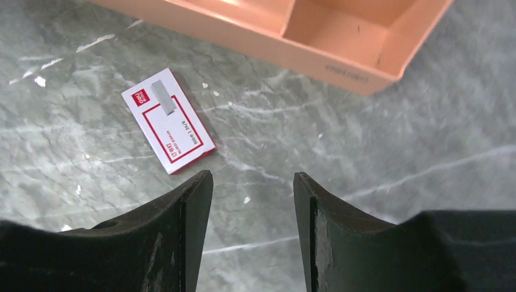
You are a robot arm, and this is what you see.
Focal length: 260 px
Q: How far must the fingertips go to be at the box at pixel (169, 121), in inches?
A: 3.2 inches
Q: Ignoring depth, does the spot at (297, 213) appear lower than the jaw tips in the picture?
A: yes
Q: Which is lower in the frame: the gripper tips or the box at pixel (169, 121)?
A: the gripper tips
